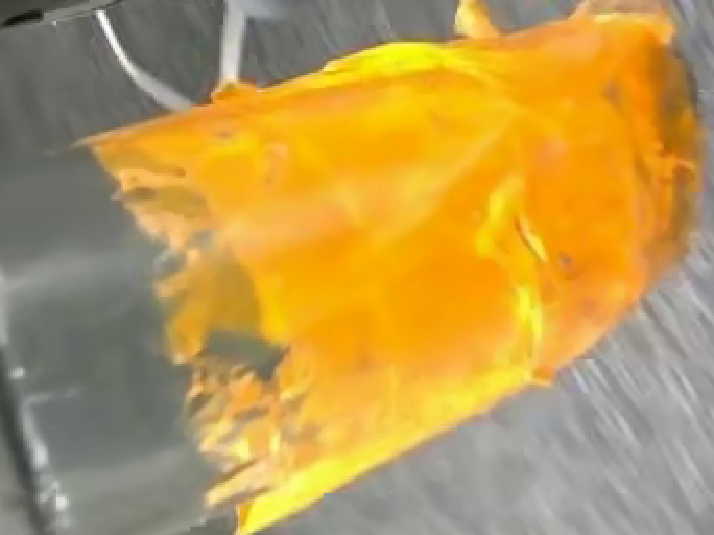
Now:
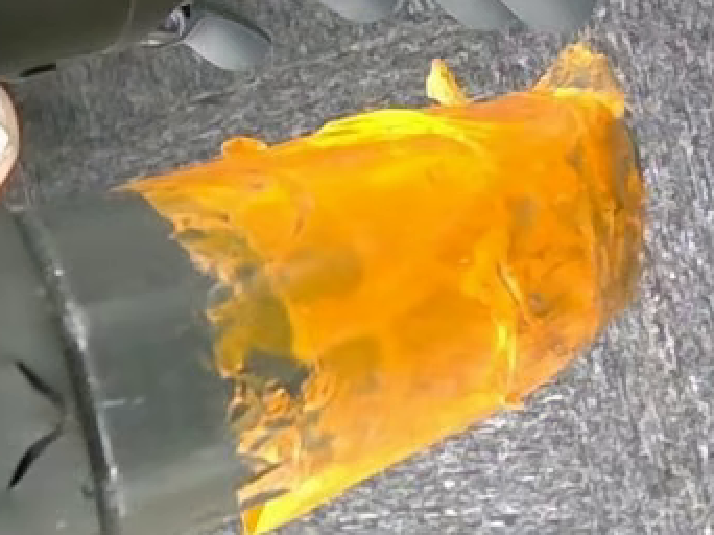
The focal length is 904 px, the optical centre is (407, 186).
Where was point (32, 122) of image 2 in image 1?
out of view
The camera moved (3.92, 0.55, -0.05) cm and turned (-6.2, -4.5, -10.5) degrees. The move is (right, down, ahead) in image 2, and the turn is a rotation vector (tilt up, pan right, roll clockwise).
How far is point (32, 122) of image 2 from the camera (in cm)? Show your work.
In image 1: out of view, so can't triangulate
Depth by eye ≈ 88.2 cm
